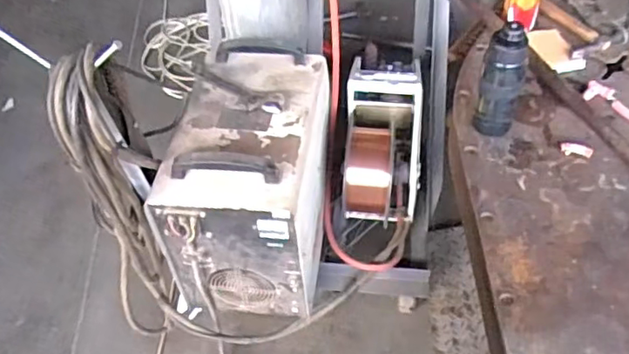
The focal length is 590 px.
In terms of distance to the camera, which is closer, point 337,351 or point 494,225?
point 494,225

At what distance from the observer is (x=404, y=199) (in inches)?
59.69

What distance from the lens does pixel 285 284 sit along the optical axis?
1258 mm

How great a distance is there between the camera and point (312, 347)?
59.16 inches

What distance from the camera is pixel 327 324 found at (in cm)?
153.2

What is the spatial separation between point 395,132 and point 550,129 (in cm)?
38.6

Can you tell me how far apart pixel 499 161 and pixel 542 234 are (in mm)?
179

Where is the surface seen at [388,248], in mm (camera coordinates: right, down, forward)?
(186, 182, 1501)

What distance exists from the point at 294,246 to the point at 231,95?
362 millimetres

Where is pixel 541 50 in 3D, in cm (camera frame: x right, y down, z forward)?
(51.8, -29.0, 135.4)

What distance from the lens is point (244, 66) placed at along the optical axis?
4.497 ft

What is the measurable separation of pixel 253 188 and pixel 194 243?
0.196m

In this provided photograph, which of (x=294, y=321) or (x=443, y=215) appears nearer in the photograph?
(x=294, y=321)

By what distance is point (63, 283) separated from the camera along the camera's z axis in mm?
1678

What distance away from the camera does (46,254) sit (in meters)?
1.748

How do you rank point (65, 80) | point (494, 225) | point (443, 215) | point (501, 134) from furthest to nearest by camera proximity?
1. point (443, 215)
2. point (501, 134)
3. point (494, 225)
4. point (65, 80)

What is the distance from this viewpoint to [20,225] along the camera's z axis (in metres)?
1.811

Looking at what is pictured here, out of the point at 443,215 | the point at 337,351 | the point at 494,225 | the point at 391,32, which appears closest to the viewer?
the point at 494,225

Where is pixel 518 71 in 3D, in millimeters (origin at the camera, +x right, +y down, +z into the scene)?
(380, -195, 1104)

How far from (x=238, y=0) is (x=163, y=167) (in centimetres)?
51.5

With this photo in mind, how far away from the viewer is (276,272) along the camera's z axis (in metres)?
1.235

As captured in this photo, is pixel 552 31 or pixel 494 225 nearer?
pixel 494 225

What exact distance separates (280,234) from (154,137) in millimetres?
358
